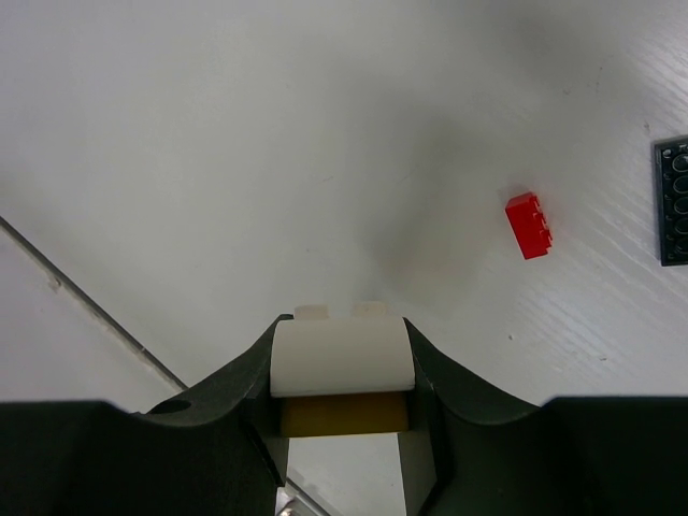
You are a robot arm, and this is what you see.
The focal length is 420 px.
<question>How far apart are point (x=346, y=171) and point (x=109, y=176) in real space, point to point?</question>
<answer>7.5 inches</answer>
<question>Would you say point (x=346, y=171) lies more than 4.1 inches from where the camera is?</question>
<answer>Yes</answer>
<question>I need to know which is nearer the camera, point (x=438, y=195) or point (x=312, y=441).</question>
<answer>Point (x=438, y=195)</answer>
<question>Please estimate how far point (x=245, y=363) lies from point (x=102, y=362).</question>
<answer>14.9 inches</answer>
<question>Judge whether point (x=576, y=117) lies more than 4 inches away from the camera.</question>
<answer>Yes</answer>
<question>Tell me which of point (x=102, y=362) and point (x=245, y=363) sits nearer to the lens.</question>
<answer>Point (x=245, y=363)</answer>
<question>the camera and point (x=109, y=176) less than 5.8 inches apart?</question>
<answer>No</answer>
